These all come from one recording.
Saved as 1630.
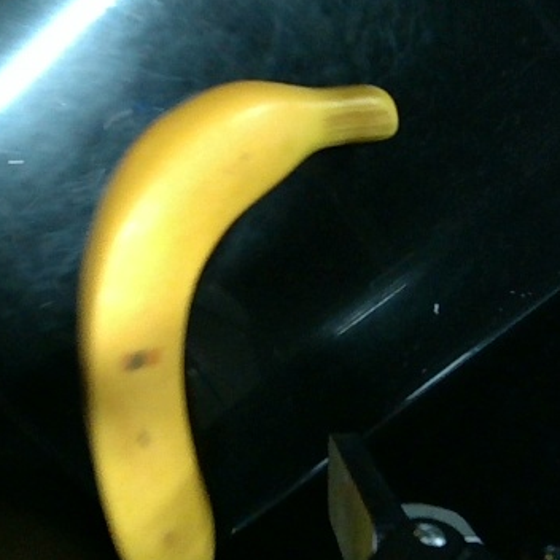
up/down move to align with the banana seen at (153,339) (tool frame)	2.3 cm up.
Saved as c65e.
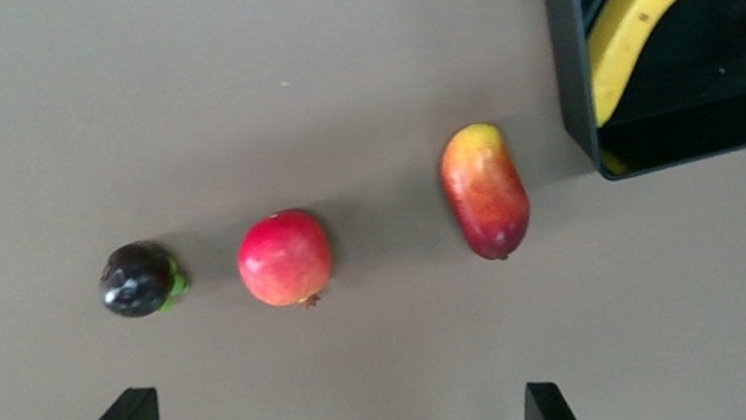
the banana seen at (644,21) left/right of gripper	Right.
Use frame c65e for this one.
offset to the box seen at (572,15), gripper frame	14.1 cm right, 14.3 cm up and 28.3 cm forward.
